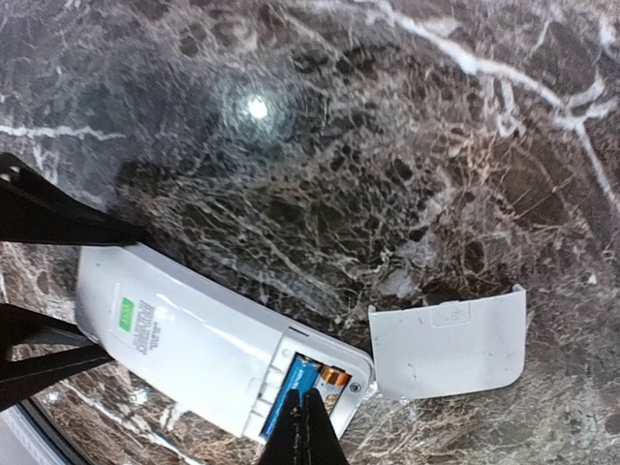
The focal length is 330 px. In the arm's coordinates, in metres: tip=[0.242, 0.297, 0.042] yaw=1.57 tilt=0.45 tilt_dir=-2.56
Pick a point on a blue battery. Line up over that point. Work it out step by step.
Blue battery: pixel (302, 375)
Where the gripper would land: (313, 378)
Error right in the image ≈ -0.004 m
Error up in the image ≈ 0.001 m
Image right, in the arm's axes = (cos(yaw), sin(yaw)) = (cos(1.57), sin(1.57)) = (0.001, 1.000)
Image up, in the arm's axes = (-sin(yaw), cos(yaw)) = (-1.000, 0.001)
Move = error right × image right + error up × image up = -0.004 × (0.001, 1.000) + 0.001 × (-1.000, 0.001) = (-0.001, -0.004) m
New position = tip + move = (0.242, 0.297) + (-0.001, -0.004) = (0.241, 0.293) m
Distance to move = √((-0.001)² + (-0.004)²) = 0.004 m
Already lined up (within 0.02 m)? 0.004 < 0.02, so yes
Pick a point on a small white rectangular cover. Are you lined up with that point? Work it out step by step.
Small white rectangular cover: pixel (450, 348)
Where the gripper would land: (313, 378)
Error right in the image ≈ 0.046 m
Error up in the image ≈ 0.013 m
Image right, in the arm's axes = (cos(yaw), sin(yaw)) = (cos(1.57), sin(1.57)) = (0.001, 1.000)
Image up, in the arm's axes = (-sin(yaw), cos(yaw)) = (-1.000, 0.001)
Move = error right × image right + error up × image up = 0.046 × (0.001, 1.000) + 0.013 × (-1.000, 0.001) = (-0.013, 0.046) m
New position = tip + move = (0.242, 0.297) + (-0.013, 0.046) = (0.229, 0.343) m
Distance to move = √((-0.013)² + 0.046²) = 0.048 m
Lined up (within 0.02 m)? 0.048 ≥ 0.02, so no
